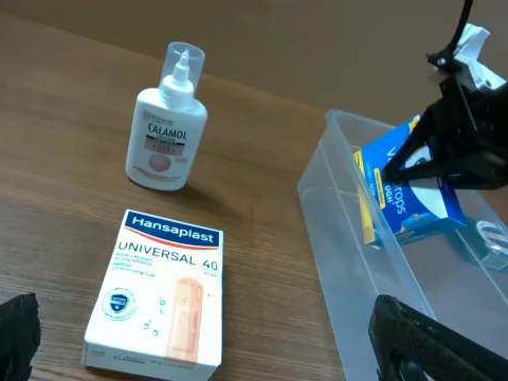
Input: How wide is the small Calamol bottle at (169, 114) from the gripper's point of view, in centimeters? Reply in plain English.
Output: I'd put it at 6 centimetres.
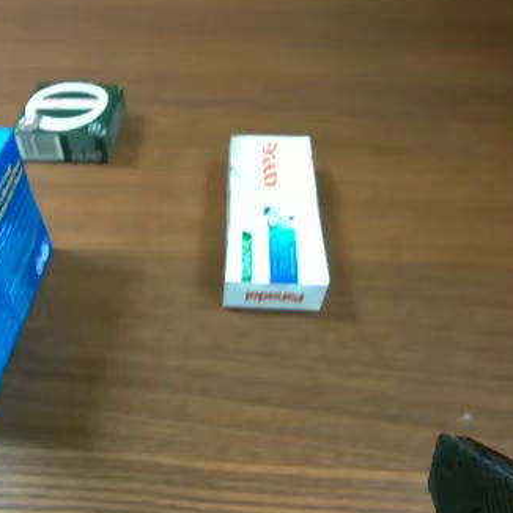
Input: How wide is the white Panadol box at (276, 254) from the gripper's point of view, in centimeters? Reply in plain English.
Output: I'd put it at 5 centimetres.
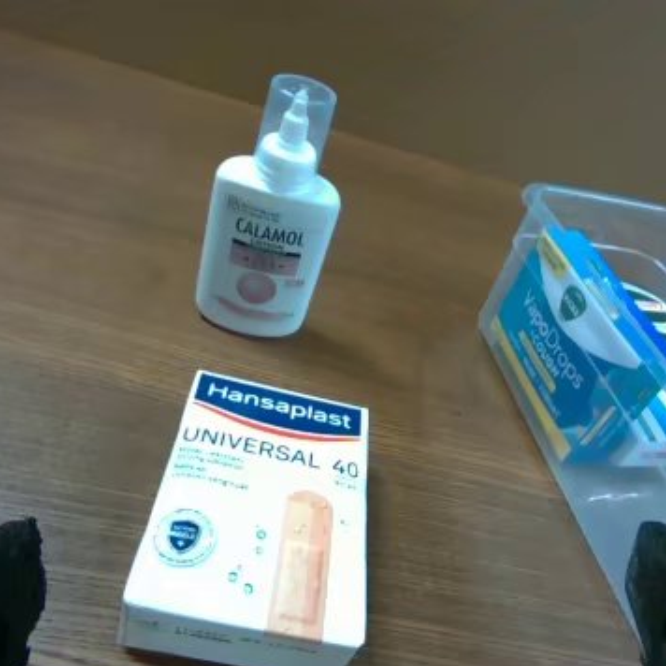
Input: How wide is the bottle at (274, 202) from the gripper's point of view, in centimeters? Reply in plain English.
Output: I'd put it at 6 centimetres.
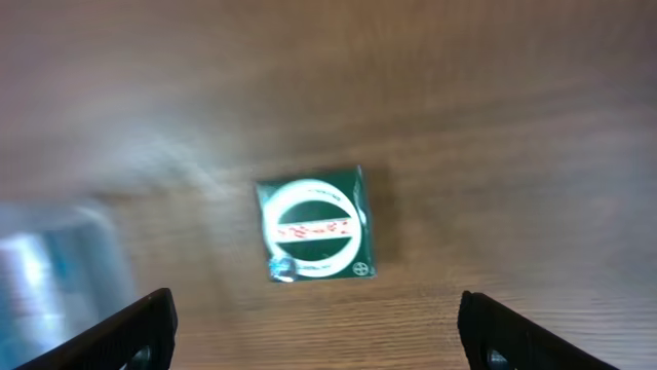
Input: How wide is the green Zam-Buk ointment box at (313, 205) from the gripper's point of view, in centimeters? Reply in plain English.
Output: I'd put it at 6 centimetres.
